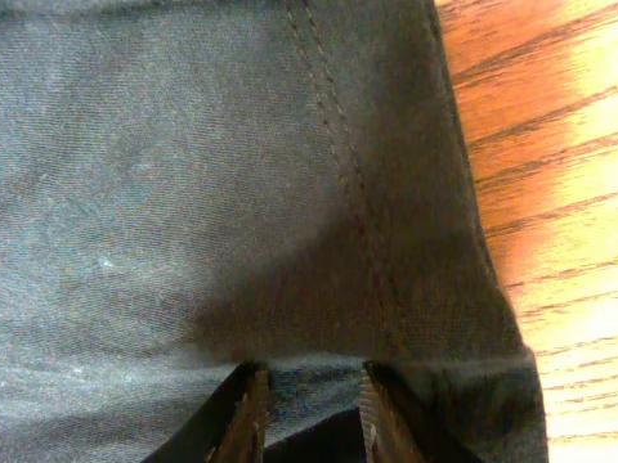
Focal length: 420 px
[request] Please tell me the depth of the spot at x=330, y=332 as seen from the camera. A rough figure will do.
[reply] About 4 inches.
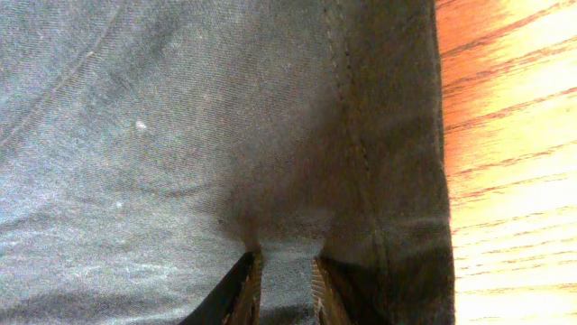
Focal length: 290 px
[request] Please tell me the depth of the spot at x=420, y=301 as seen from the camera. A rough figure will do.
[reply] About 4 inches.
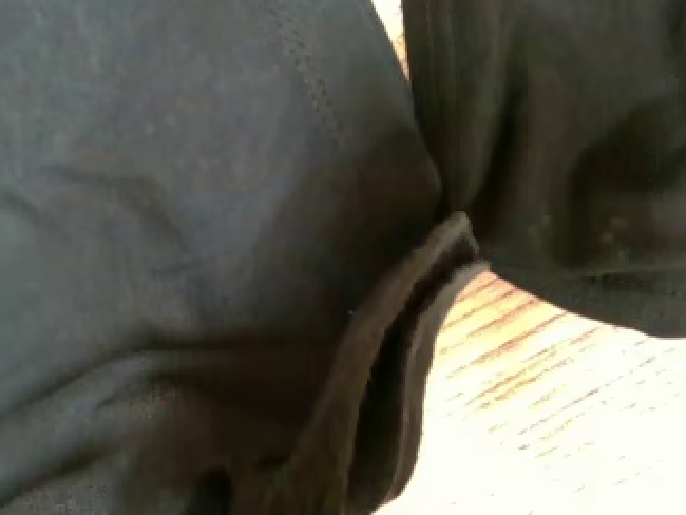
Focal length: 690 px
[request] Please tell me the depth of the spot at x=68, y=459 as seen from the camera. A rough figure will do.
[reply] About 7 inches.
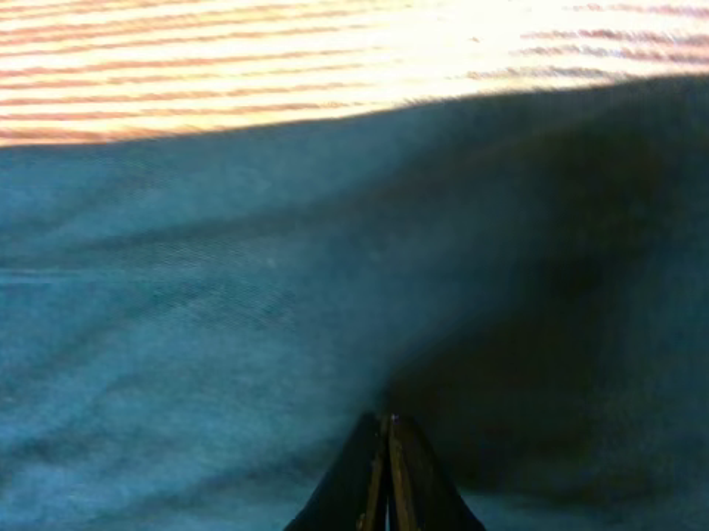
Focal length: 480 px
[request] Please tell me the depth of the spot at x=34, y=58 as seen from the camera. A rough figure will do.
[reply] About 5 inches.
